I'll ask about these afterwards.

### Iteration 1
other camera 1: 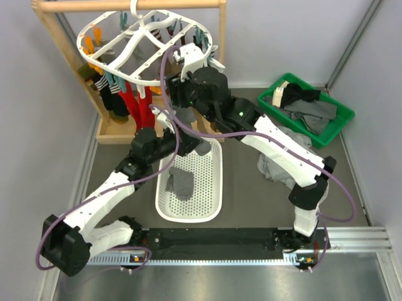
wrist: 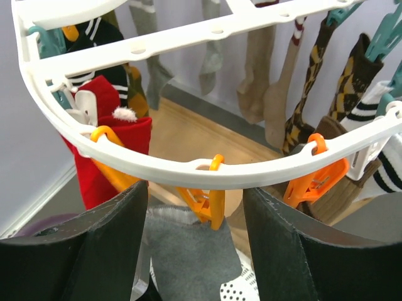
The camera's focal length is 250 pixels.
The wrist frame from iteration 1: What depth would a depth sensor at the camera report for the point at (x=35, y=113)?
55.6 cm

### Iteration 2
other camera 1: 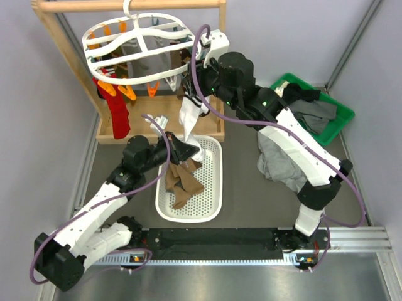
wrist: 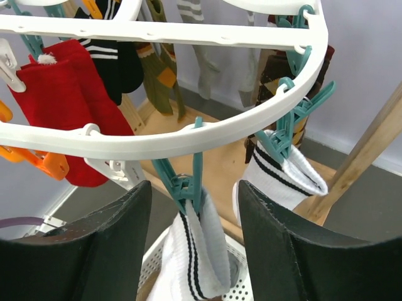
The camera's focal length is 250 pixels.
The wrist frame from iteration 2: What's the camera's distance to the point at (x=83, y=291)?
6.4 cm
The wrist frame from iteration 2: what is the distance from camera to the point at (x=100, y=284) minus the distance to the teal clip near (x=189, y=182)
-9.4 cm
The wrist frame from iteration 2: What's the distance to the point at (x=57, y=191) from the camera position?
71.0 cm
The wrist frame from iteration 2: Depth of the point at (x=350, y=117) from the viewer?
57.5 cm
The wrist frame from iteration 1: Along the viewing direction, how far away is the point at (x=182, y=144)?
66.9 cm
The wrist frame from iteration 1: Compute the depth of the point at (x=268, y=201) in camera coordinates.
10.6 cm
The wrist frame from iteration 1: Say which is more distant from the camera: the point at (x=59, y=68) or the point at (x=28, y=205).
the point at (x=28, y=205)
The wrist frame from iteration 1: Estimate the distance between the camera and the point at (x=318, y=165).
13.6 cm
